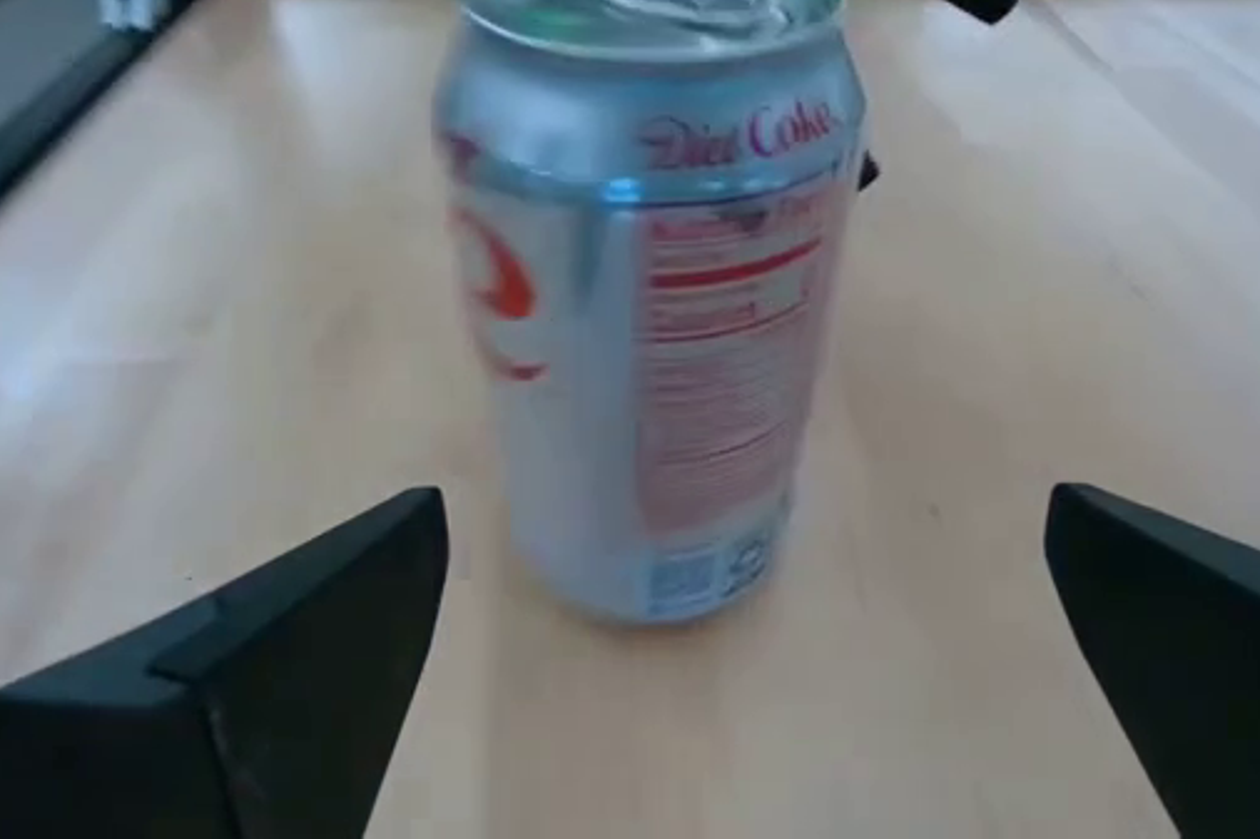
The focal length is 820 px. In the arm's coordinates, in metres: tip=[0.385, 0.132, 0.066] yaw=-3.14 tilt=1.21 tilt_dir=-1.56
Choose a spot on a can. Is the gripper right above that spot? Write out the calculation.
Can: pixel (651, 118)
Going straight down, the gripper lands at: (727, 770)
Error right in the image ≈ -0.013 m
Error up in the image ≈ 0.033 m
Image right, in the arm's axes = (cos(yaw), sin(yaw)) = (cos(-3.14), sin(-3.14)) = (-1.000, -0.002)
Image up, in the arm's axes = (-sin(yaw), cos(yaw)) = (0.002, -1.000)
Move = error right × image right + error up × image up = -0.013 × (-1.000, -0.002) + 0.033 × (0.002, -1.000) = (0.013, -0.033) m
Goal = tip + move = (0.385, 0.132) + (0.013, -0.033) = (0.398, 0.099) m
Length of the move = √(0.013² + (-0.033)²) = 0.035 m
Lined up (within 0.02 m)? 0.035 ≥ 0.02, so no
